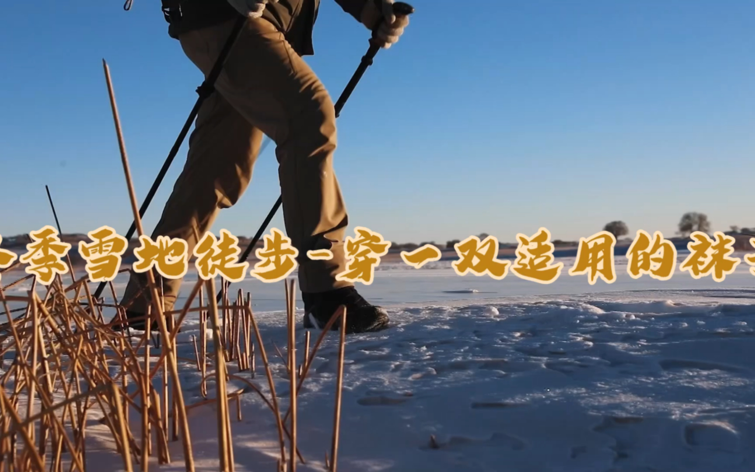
How about the black hiking boot at (353, 311), does it exceed 0.2 metres across? Format: JSON
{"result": false}

Who's farther from the camera here, the black hiking boot at (353, 311) or the dry grass stalk at (220, 384)? Format: JSON
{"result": "black hiking boot"}

